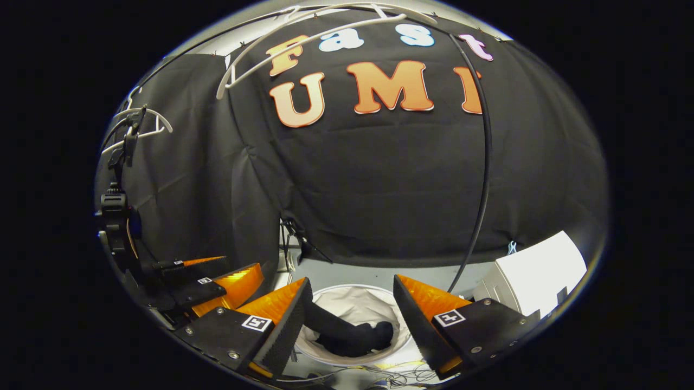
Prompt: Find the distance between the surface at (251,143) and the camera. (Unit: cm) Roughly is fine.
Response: 79

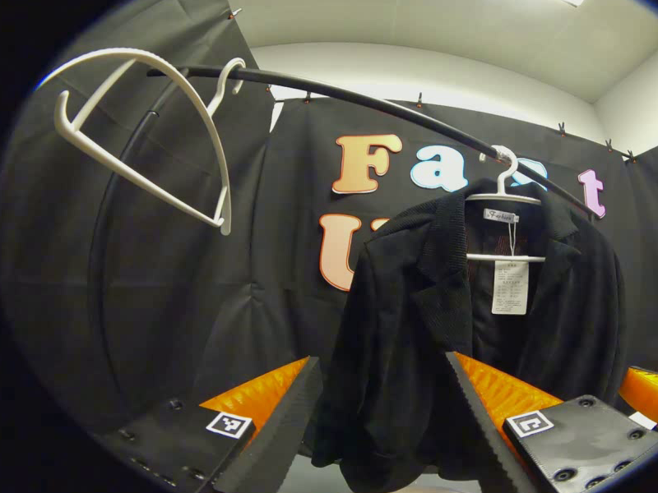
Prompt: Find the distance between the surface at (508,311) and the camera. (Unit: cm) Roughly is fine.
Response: 29

